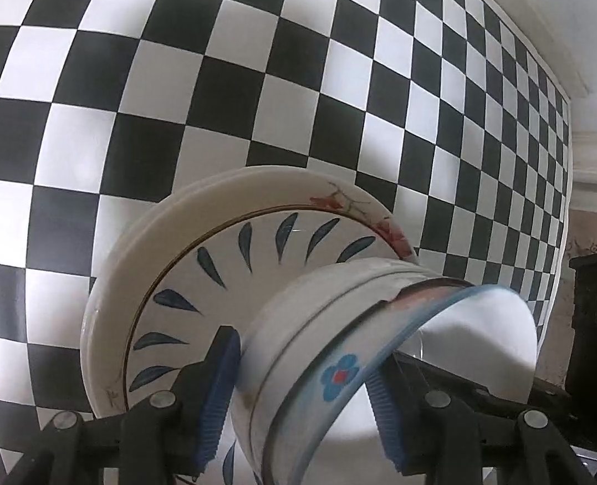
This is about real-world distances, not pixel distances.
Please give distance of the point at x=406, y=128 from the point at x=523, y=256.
10.5 in
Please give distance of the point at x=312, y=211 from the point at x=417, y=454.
4.9 in
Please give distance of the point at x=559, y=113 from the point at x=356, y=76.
17.4 in
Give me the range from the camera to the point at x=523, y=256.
14.6 in
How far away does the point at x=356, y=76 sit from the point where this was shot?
8.4 in
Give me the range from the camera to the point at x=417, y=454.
2.4 in
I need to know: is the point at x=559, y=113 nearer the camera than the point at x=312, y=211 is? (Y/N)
N
